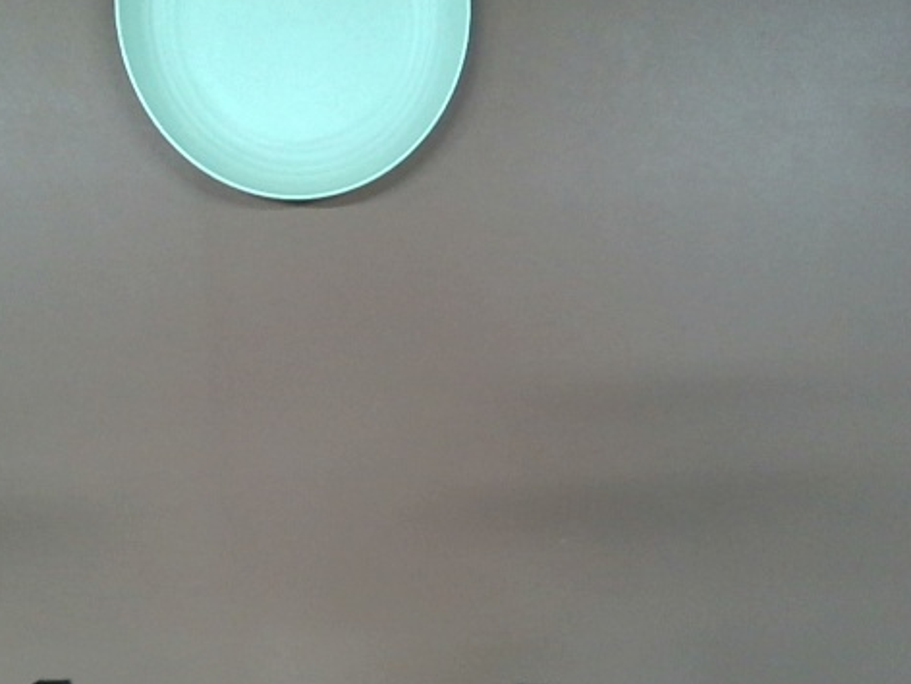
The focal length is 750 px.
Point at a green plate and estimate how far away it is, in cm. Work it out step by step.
Pixel: (296, 78)
Edges: (132, 82), (456, 82)
Size in pixels = 456 - 132 = 324 px
True size ~ 21.2 cm
Distance from the camera = focal length * true size / size in pixels = 750 * 21.2 / 324 = 49.1 cm
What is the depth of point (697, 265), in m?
0.537
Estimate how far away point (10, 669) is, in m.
0.626
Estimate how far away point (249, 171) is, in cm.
50.6
